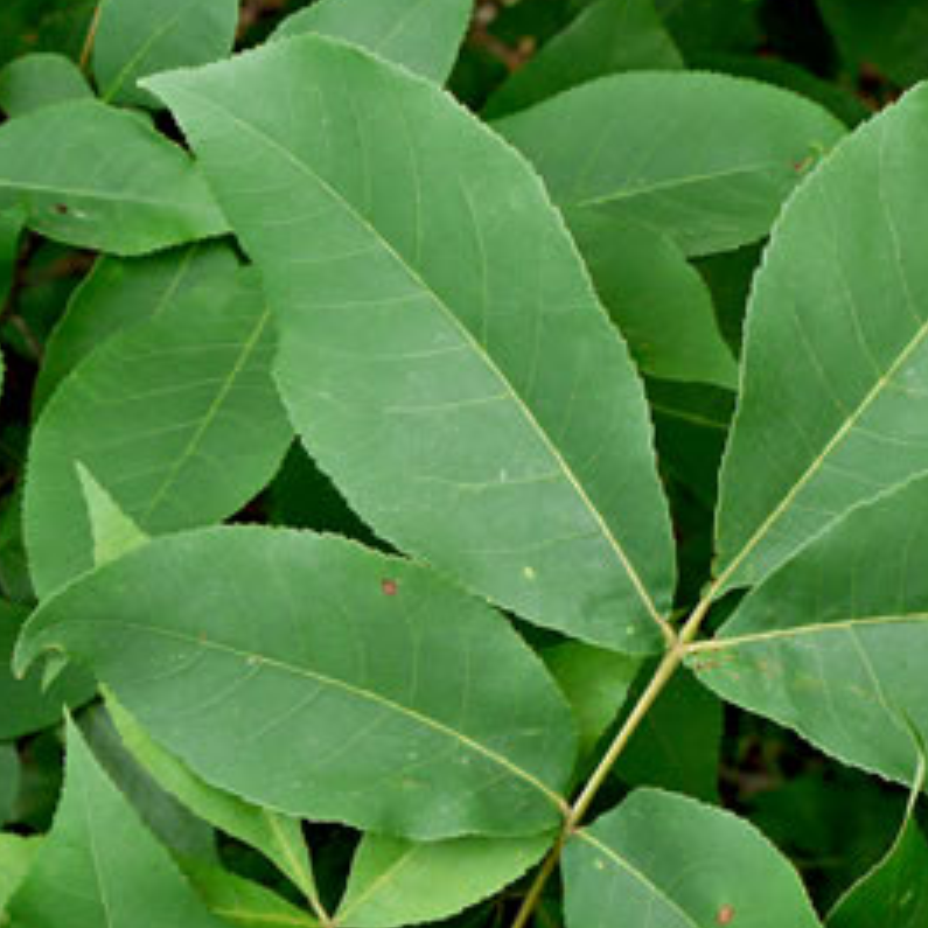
[request] What's the distance from my viewpoint to the leaf blade at x=442, y=309? Roughly is fine.
[reply] 48 centimeters.
[request] Determine whether the leaf blade at x=442, y=309 is narrower than 3 centimeters. Answer yes or no.
[reply] No.
[request] Longest side of the leaf blade at x=442, y=309 — how long? Roughly is fine.
[reply] 12 centimeters.
[request] Tell me the distance between the green stem at x=604, y=768 and the leaf blade at x=442, y=309. Roughly is fine.
[reply] 9 centimeters.
